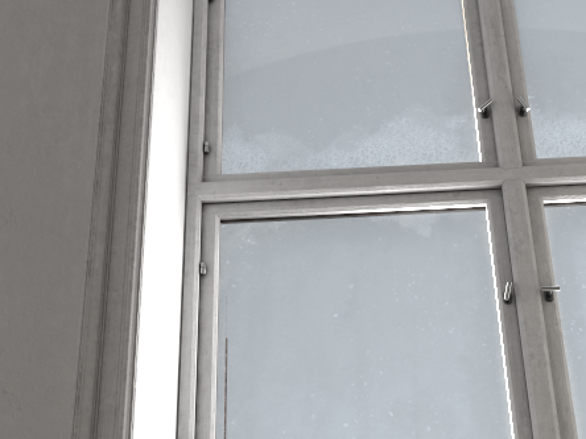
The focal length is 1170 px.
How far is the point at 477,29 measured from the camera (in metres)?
3.52

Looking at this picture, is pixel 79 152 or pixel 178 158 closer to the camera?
pixel 79 152

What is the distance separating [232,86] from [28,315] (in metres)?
1.20

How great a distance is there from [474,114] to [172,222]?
96cm

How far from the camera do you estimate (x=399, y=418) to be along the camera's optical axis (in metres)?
2.86

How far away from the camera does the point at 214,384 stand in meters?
2.94

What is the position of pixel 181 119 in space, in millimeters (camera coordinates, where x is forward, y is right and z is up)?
(3241, -299, 270)

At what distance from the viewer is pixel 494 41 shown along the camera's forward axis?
3449mm

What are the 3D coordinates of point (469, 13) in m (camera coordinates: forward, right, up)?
(3.55, 0.53, 0.62)

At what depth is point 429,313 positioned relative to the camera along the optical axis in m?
3.02

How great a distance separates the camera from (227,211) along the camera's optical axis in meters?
3.22

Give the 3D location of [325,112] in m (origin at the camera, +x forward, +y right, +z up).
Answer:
(3.41, 0.10, 0.31)

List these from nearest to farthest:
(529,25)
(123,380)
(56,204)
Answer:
(123,380)
(56,204)
(529,25)

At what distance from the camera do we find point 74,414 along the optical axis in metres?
2.33

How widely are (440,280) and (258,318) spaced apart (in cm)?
49

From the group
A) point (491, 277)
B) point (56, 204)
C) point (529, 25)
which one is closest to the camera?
point (56, 204)

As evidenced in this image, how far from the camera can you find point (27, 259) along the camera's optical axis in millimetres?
2597

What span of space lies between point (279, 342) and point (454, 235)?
0.56 m

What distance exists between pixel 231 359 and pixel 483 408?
0.65 metres

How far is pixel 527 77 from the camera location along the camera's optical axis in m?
3.43

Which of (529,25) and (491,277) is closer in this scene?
(491,277)

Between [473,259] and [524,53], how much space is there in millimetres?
742
